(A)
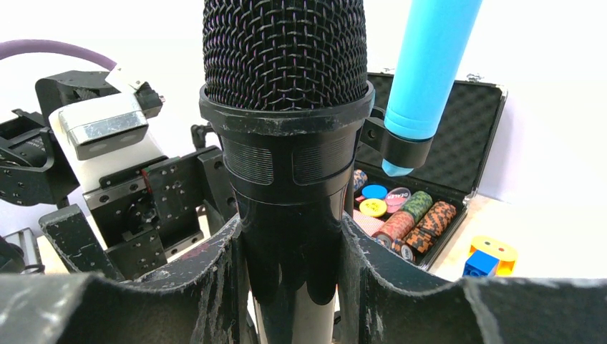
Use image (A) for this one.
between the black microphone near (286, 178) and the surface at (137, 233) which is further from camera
the surface at (137, 233)
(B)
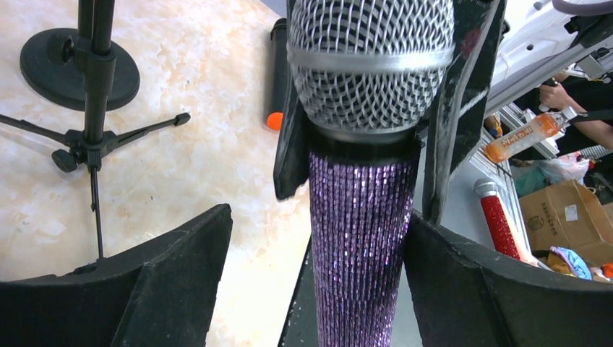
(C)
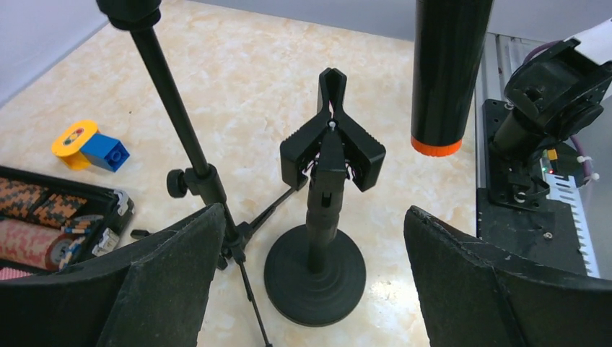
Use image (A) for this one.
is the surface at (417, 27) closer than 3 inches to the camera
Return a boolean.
false
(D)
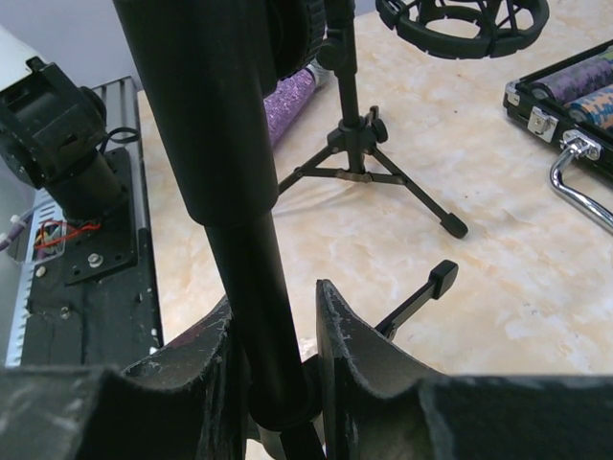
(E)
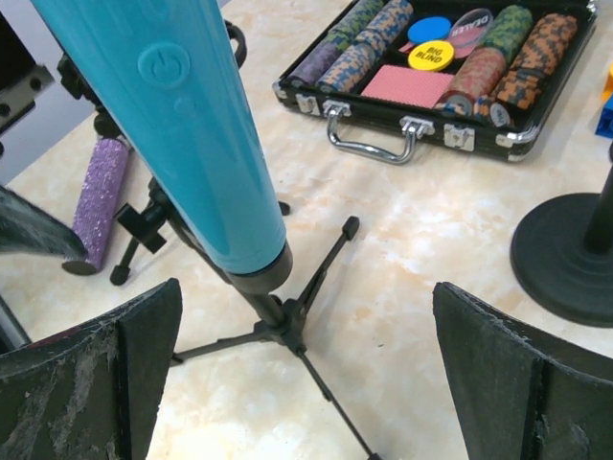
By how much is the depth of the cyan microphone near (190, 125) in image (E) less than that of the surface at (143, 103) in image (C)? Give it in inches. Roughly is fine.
15 inches
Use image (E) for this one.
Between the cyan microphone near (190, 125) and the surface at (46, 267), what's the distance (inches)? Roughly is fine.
19 inches
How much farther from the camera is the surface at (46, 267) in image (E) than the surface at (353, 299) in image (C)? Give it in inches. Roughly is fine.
7 inches
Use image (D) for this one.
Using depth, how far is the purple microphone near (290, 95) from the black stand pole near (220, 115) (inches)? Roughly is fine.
17 inches
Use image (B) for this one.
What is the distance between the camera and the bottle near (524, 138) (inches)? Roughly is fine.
34 inches
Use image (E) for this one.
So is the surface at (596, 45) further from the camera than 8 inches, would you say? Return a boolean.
true
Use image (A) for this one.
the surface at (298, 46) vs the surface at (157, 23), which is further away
the surface at (157, 23)
